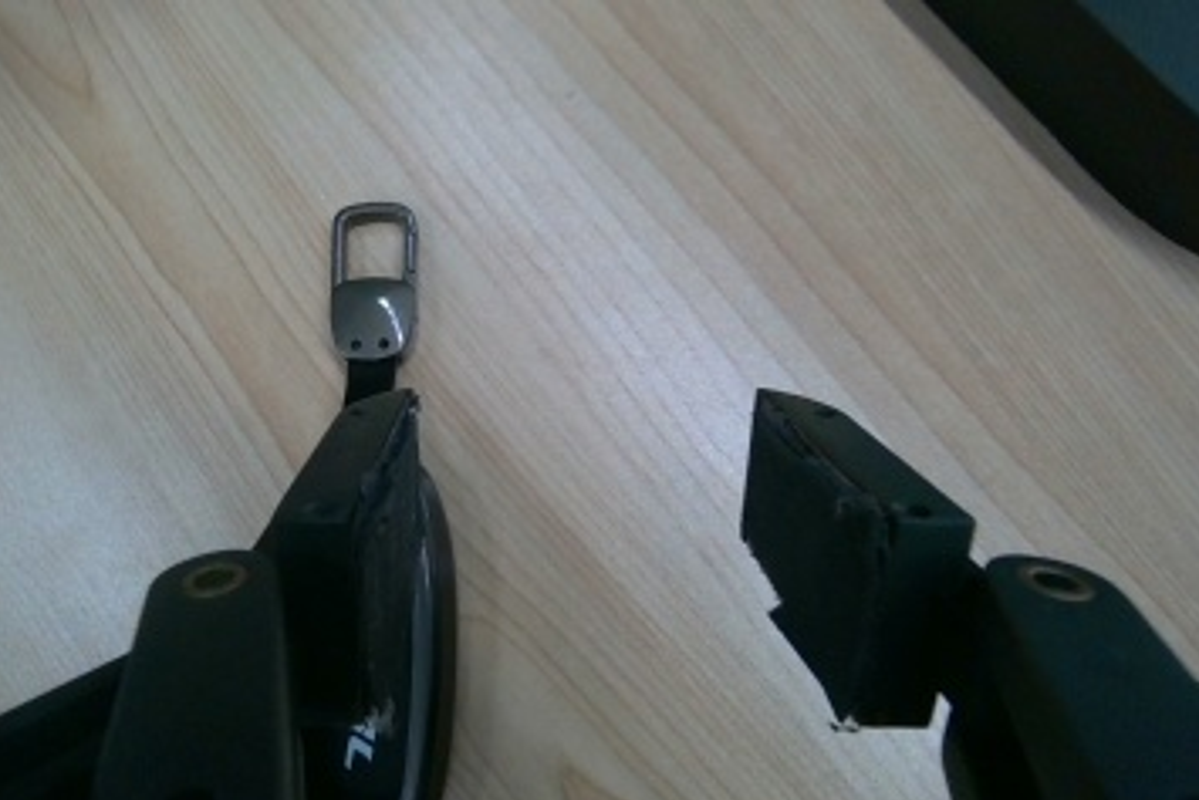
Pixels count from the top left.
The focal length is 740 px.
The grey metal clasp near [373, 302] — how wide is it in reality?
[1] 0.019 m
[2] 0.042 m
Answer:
[1]
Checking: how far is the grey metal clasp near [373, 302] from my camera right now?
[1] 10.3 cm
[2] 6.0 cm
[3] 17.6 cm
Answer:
[3]
